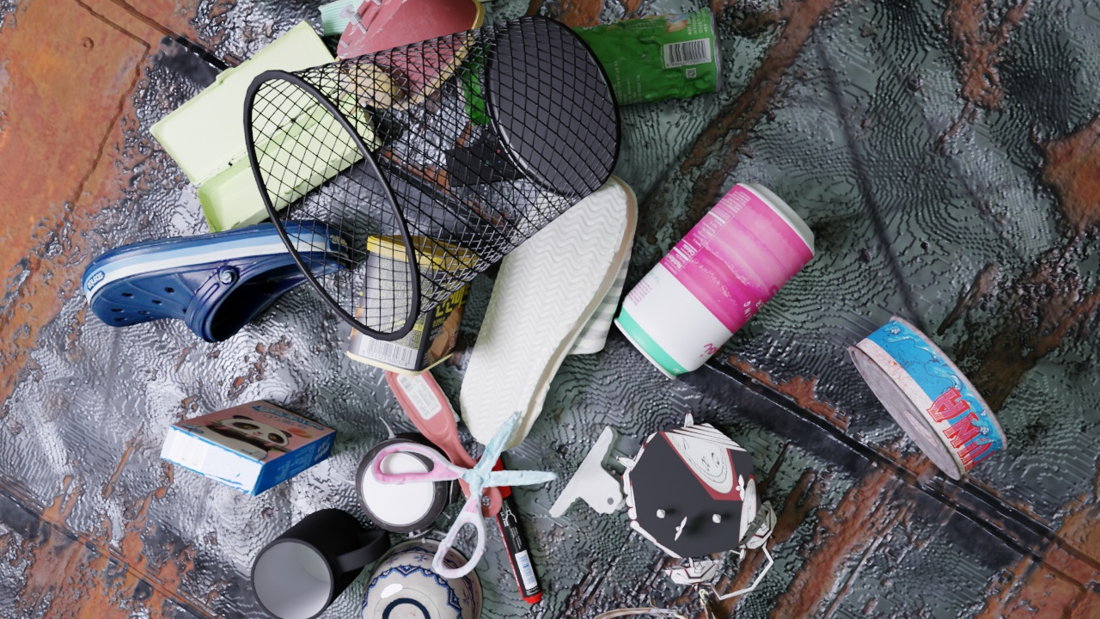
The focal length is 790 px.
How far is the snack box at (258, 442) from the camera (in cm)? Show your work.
Edge pixels: (160, 455), (335, 431)
Actual size parallel to the image plane ≈ 15.7 cm
Size in the image = √((335 − 160)² + (455 − 431)²) = 177 px
Depth = focal length × actual size / size in the image = 790 × 15.7 / 177 = 70.1 cm
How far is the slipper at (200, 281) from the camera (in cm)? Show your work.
Edge pixels: (84, 294), (349, 252)
Actual size parallel to the image plane ≈ 24.6 cm
Size in the image = √((349 − 84)² + (294 − 252)²) = 268 px
Depth = focal length × actual size / size in the image = 790 × 24.6 / 268 = 72.5 cm
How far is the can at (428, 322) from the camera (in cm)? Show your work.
Edge pixels: (428, 237), (395, 372)
Actual size parallel to the image plane ≈ 12.1 cm
Size in the image = √((428 − 395)² + (372 − 237)²) = 139 px
Depth = focal length × actual size / size in the image = 790 × 12.1 / 139 = 68.8 cm
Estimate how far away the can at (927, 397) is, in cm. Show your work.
Edge pixels: (874, 331), (982, 460)
Actual size parallel to the image plane ≈ 13.5 cm
Size in the image = √((982 − 874)² + (460 − 331)²) = 168 px
Depth = focal length × actual size / size in the image = 790 × 13.5 / 168 = 63.5 cm
